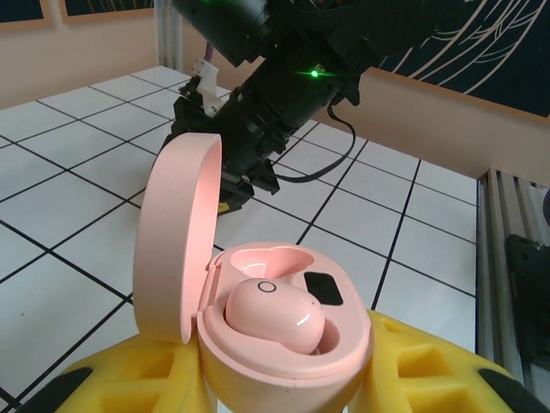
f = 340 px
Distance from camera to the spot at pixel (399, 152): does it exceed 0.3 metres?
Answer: Yes.
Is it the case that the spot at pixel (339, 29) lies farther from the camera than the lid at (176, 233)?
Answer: Yes.
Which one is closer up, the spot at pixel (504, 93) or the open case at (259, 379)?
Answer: open case at (259, 379)
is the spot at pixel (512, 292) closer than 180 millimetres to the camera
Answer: No.
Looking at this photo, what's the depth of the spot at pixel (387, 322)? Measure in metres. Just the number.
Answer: 0.078
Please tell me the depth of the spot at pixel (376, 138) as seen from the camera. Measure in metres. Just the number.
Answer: 0.694
